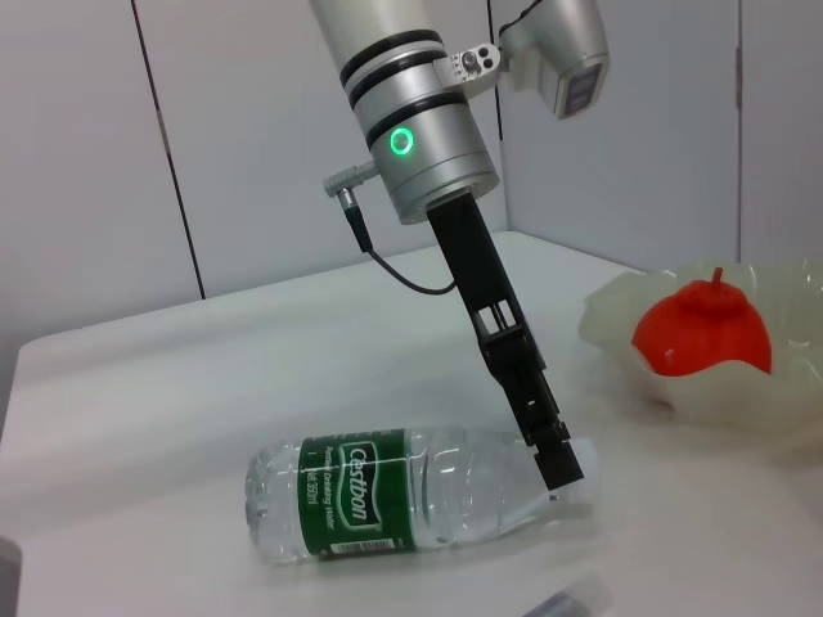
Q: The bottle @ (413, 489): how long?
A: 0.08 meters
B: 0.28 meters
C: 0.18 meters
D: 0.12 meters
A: C
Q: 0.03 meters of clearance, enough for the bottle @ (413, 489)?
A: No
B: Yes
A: A
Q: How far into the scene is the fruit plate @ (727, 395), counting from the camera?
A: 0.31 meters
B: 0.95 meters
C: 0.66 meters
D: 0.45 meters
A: D
